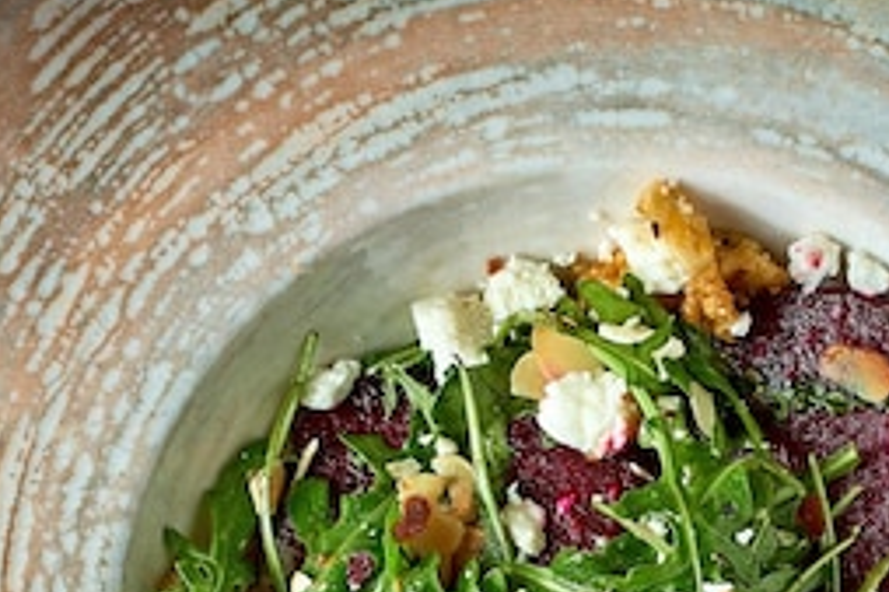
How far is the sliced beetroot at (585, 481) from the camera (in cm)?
50.9
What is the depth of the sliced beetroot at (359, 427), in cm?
52.1
